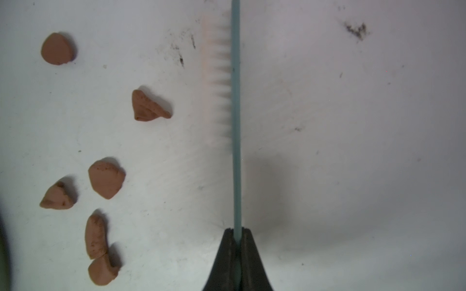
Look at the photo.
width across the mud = 1.0 inches
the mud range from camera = 4.6 inches
